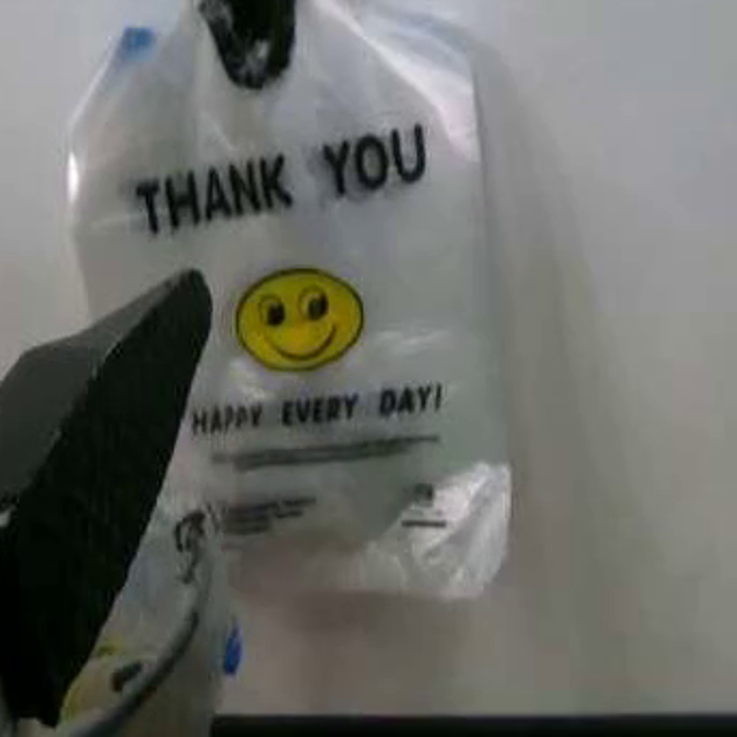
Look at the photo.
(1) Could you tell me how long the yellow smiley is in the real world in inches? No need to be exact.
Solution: about 4 in
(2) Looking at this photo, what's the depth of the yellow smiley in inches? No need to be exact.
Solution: about 22 in
